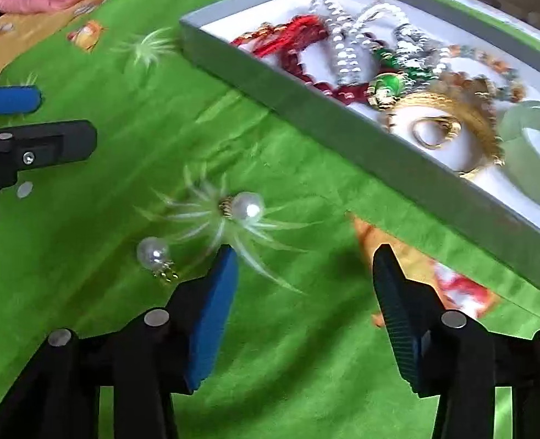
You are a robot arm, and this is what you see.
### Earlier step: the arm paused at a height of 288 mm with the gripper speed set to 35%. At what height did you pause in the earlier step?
At 288 mm.

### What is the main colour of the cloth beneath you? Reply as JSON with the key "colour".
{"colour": "green"}

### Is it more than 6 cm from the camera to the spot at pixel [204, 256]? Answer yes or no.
Yes

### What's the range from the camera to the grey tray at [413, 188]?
The image puts the grey tray at [413, 188] at a depth of 13.6 cm.

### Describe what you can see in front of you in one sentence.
Two small pearl-like pieces lie on a patterned green cloth between my gripper's fingers, next to a grey-sided box of beads and bangles.

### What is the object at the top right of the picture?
It is an open box or tray holding jewellery.

